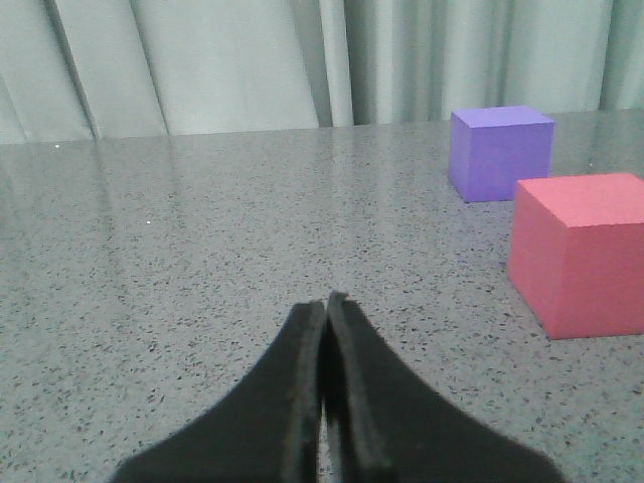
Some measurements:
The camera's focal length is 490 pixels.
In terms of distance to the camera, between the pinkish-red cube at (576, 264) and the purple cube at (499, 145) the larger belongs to the purple cube.
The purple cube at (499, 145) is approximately 3.0 inches in width.
